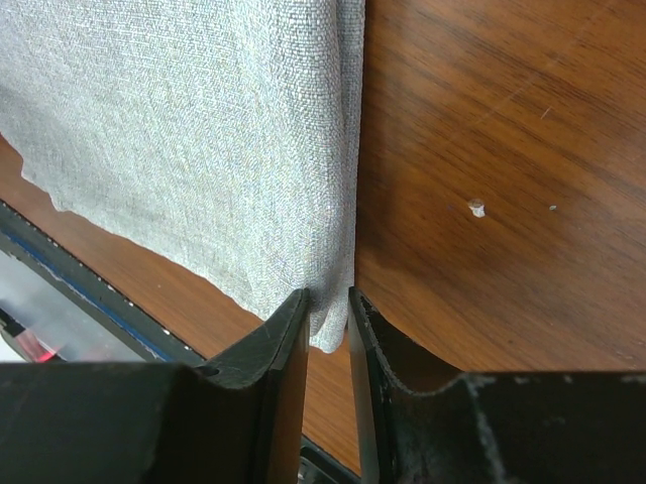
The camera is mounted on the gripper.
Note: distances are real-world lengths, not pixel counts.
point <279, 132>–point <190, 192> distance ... 3.0 inches
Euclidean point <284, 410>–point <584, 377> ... 1.7 inches
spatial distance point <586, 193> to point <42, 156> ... 11.6 inches
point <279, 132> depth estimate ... 5.4 inches
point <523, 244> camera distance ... 4.8 inches
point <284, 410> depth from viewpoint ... 2.5 inches
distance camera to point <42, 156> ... 9.8 inches
